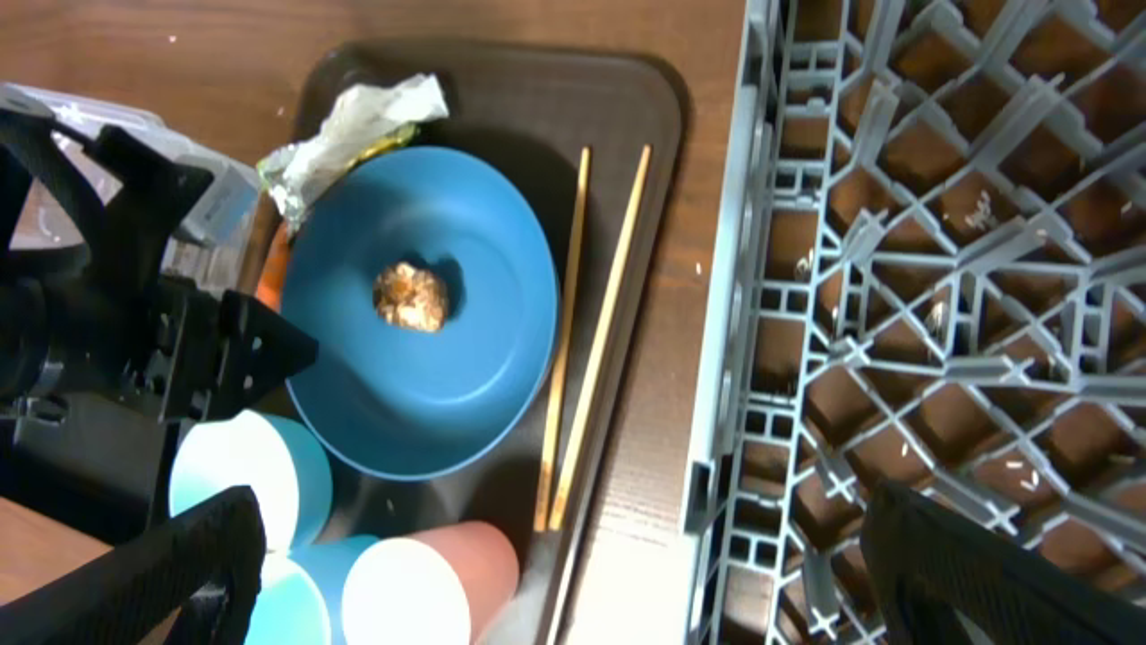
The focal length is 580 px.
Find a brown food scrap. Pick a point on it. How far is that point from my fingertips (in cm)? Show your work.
Where the fingertips would meet: pixel (566, 533), depth ≈ 9.5 cm
Brown food scrap: pixel (412, 303), depth ≈ 37.5 cm
Ahead = object depth - fingertip depth = 37.5 - 9.5 = 28.0 cm
Right of the fingertips ≈ -9.9 cm
Down from the fingertips ≈ -4.5 cm
Straight-line distance = √(ahead² + right² + down²) = √(28.0² + (-9.9)² + (-4.5)²) = 30.0 cm
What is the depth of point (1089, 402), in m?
0.268
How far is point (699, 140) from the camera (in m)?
0.350
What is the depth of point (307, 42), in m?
0.472
